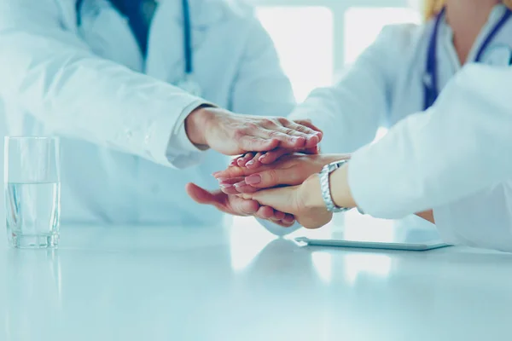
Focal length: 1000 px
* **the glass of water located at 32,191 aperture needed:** 0.2 feet
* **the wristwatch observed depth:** 4.1 feet
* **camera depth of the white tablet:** 4.3 feet
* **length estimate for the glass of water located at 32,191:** 0.5 feet
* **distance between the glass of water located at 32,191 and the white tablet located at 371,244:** 1.5 feet
